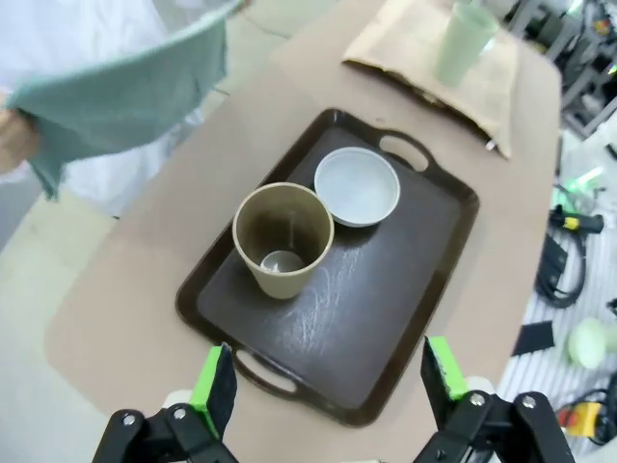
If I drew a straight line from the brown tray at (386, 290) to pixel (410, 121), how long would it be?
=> 30.6 cm
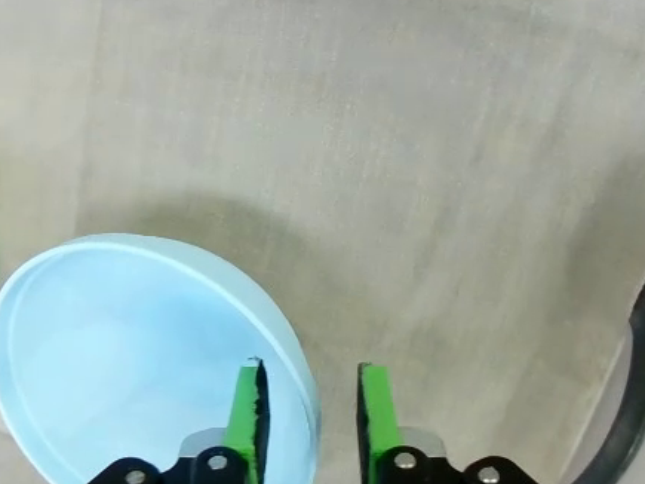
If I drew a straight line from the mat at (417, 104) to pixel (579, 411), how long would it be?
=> 12.7 cm
